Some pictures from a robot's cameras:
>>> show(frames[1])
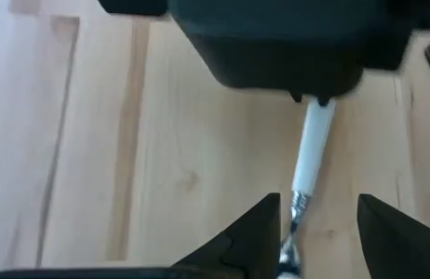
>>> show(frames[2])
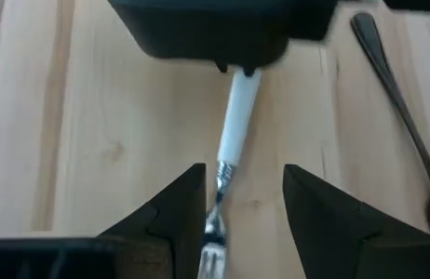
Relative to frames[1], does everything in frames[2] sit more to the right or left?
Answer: left
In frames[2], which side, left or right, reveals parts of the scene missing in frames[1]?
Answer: right
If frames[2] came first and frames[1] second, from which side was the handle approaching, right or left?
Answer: left
